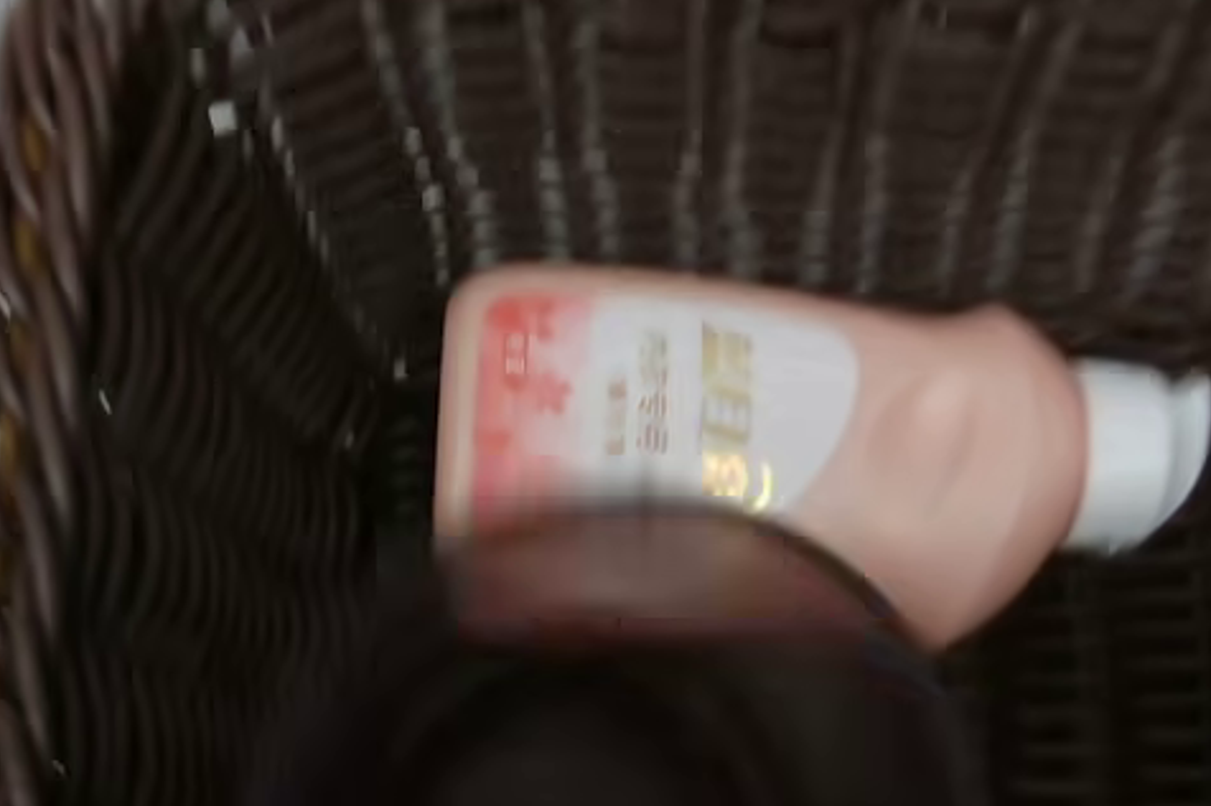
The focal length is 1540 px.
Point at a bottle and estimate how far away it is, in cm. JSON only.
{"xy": [937, 451], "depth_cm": 20.6}
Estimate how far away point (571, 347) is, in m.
0.206
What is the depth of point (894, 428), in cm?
20.6
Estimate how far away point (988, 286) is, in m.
0.257
